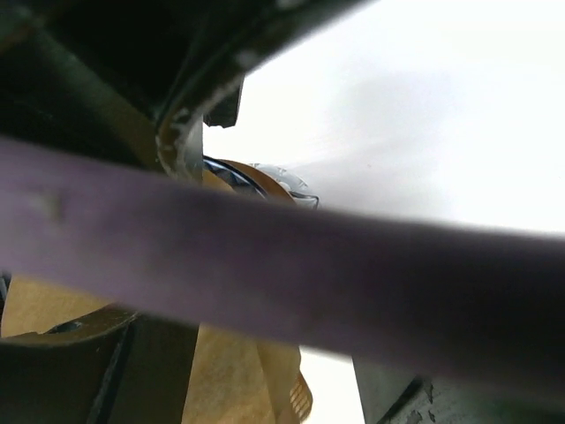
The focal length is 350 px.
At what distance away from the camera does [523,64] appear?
247mm

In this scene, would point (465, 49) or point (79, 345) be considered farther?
point (465, 49)

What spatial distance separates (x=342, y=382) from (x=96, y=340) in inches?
9.92

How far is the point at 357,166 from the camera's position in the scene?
0.862ft

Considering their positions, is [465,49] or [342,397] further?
[342,397]

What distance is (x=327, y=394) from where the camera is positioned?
275mm

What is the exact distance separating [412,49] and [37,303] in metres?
0.272

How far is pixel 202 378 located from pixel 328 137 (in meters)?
0.194

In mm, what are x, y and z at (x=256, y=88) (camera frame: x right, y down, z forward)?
(-20, -98, 267)

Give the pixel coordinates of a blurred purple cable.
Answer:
(353,275)

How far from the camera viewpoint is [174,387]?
0.338ft

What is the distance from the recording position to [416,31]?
253 mm

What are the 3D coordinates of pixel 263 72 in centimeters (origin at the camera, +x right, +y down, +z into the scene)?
(-1.5, -10.9, 26.6)

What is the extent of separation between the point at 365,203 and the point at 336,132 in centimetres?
5.9

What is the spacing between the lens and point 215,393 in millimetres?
122

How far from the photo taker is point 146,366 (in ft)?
0.264

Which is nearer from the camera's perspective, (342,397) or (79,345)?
(79,345)

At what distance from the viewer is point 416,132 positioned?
25.7cm
